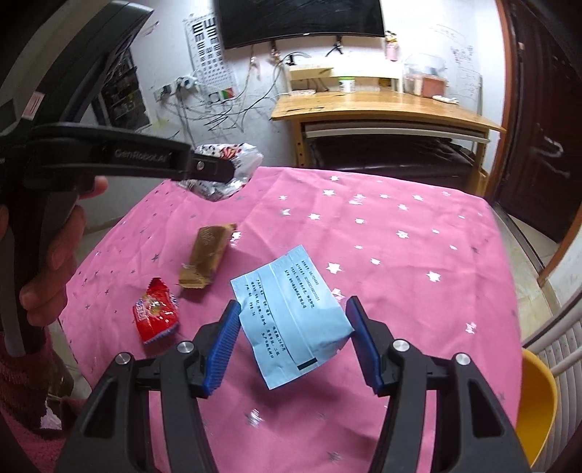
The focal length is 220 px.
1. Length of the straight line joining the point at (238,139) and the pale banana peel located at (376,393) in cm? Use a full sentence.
I don't see the pale banana peel anywhere in the frame.
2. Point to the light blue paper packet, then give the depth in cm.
(291,313), 10.8 cm
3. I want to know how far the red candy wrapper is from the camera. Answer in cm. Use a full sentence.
The scene depth at the red candy wrapper is 14.8 cm.
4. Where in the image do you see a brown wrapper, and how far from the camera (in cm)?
(207,254), 20.4 cm
